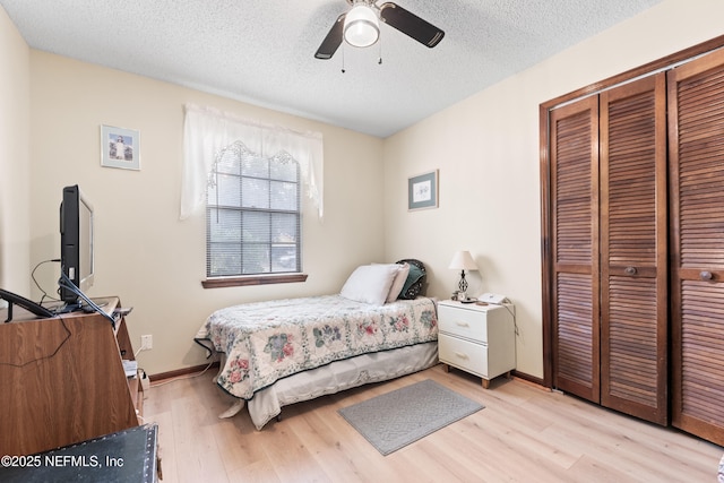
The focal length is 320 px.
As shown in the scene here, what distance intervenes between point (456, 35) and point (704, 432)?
274 centimetres

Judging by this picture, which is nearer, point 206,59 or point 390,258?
point 206,59

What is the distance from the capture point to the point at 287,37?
2.11m

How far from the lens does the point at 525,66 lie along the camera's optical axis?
98.9 inches

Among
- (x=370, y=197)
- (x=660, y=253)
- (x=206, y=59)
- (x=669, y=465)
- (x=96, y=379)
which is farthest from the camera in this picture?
(x=370, y=197)

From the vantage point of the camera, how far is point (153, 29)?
79.8 inches

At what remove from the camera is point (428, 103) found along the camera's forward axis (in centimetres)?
313

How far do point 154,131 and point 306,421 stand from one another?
2558mm

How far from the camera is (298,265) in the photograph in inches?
135

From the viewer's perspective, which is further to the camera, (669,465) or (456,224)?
(456,224)

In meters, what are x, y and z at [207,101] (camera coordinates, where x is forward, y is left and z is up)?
(2.88, 1.40, 1.27)

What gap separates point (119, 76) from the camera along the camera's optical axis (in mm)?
2500

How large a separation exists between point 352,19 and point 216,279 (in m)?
2.34

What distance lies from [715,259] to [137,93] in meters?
4.02

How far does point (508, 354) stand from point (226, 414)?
216 cm

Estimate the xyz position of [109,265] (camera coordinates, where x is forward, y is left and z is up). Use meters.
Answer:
(2.44, 1.95, -0.18)

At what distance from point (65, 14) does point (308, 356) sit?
2603 mm

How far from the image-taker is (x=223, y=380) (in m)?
2.02

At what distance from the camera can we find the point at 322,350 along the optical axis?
2.31 meters

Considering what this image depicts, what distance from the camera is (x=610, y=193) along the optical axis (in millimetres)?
2084

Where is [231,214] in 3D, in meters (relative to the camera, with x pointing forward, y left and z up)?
(3.02, 1.25, 0.26)

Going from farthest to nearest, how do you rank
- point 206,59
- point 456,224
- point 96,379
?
point 456,224 → point 206,59 → point 96,379

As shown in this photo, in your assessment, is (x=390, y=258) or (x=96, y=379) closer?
(x=96, y=379)
